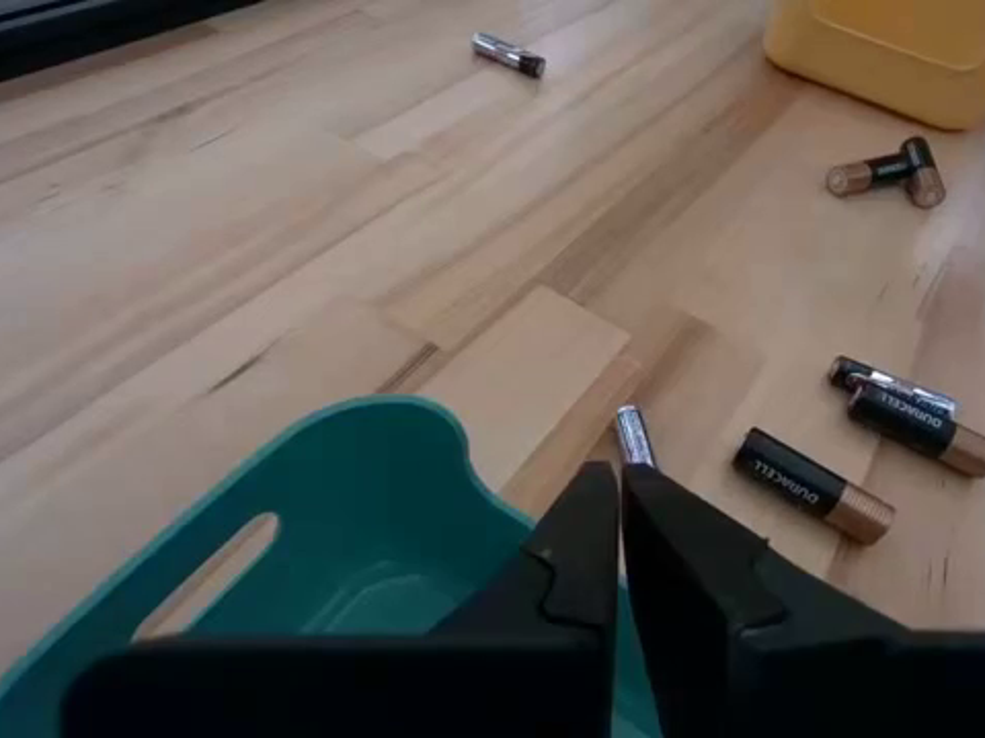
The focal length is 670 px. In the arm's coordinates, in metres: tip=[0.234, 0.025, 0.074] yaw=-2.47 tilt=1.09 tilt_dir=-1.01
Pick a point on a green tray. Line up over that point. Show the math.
Green tray: pixel (399, 534)
Where the gripper would land: (531, 659)
Error right in the picture: about -0.037 m
Error up in the picture: about 0.021 m
Picture right, in the arm's axes = (cos(yaw), sin(yaw)) = (cos(-2.47), sin(-2.47)) = (-0.783, -0.622)
Picture up, in the arm's axes = (-sin(yaw), cos(yaw)) = (0.622, -0.783)
Move = error right * picture right + error up * picture up = -0.037 * (-0.783, -0.622) + 0.021 * (0.622, -0.783) = (0.042, 0.007) m
Goal = tip + move = (0.234, 0.025) + (0.042, 0.007) = (0.276, 0.032) m
Distance to move = sqrt(0.042^2 + 0.007^2) = 0.043 m
Lined up before the move (within 0.02 m)? 0.043 >= 0.02, so no
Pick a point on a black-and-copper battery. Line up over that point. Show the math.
Black-and-copper battery: pixel (772, 464)
Where the gripper would land: (531, 659)
Error right in the picture: about 0.072 m
Error up in the picture: about 0.058 m
Picture right, in the arm's axes = (cos(yaw), sin(yaw)) = (cos(-2.47), sin(-2.47)) = (-0.783, -0.622)
Picture up, in the arm's axes = (-sin(yaw), cos(yaw)) = (0.622, -0.783)
Move = error right * picture right + error up * picture up = 0.072 * (-0.783, -0.622) + 0.058 * (0.622, -0.783) = (-0.020, -0.090) m
Goal = tip + move = (0.234, 0.025) + (-0.020, -0.090) = (0.214, -0.065) m
Distance to move = sqrt((-0.020)^2 + (-0.090)^2) = 0.092 m
Lined up before the move (within 0.02 m)? 0.092 >= 0.02, so no
